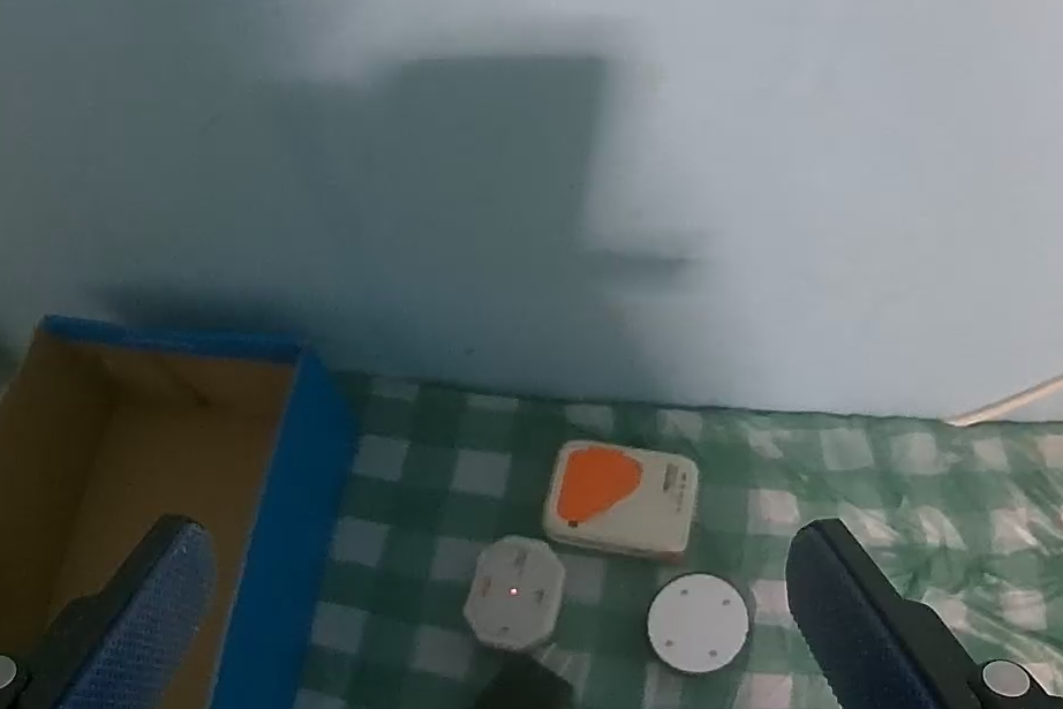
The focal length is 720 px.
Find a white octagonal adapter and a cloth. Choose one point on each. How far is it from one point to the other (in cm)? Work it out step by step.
White octagonal adapter: at (517, 595), depth: about 41.5 cm
Cloth: at (970, 506), depth: about 42.0 cm
Gap in the image plane: about 32.6 cm
Depth gap = 42.0 - 41.5 = 0.5 cm
Straight-line distance = sqrt(gap in the image plane^2 + depth gap^2) = sqrt(32.6^2 + 0.5^2) = 32.6 cm
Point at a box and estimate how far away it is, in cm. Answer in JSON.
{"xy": [289, 598], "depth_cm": 40.1}
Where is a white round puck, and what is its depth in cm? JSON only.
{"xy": [695, 621], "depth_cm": 38.6}
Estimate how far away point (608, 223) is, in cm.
34.4
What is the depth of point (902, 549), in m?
0.413
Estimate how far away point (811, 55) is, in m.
0.240
